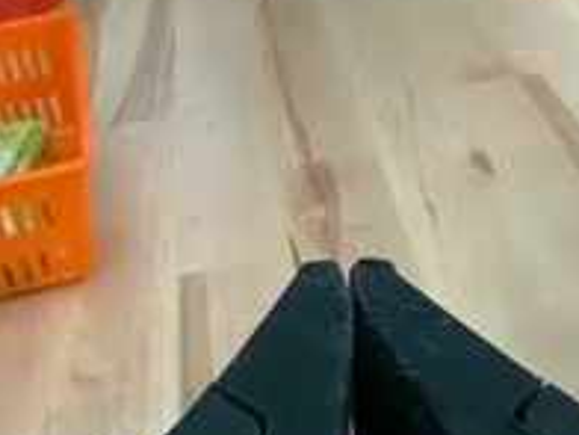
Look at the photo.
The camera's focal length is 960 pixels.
Prompt: Looking at this photo, would you say the surface at (x=107, y=179) is nearer to the camera than the surface at (x=453, y=217)?
Response: No

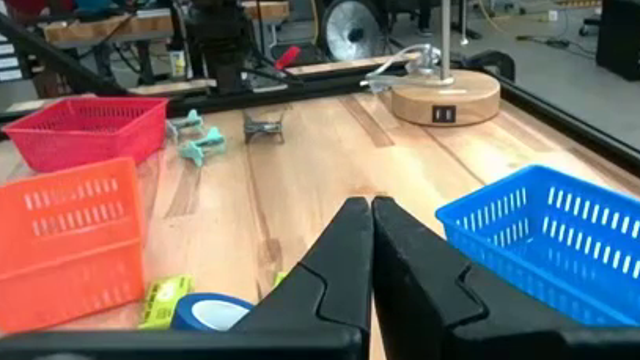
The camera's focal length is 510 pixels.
Prompt: Looking at this photo, would you say the surface at (x=448, y=118) is nearer to the camera than the surface at (x=478, y=310)?
Response: No

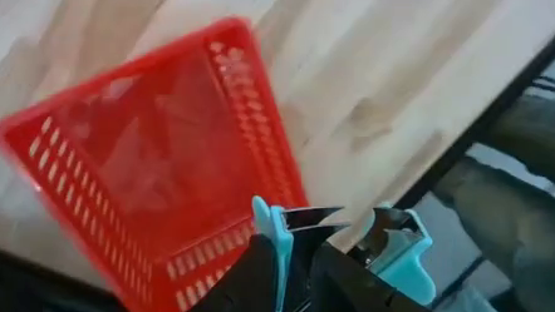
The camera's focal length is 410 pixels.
Prompt: Looking at this photo, would you say the surface at (x=383, y=296) is nearer to the camera than the surface at (x=553, y=60)?
Response: Yes

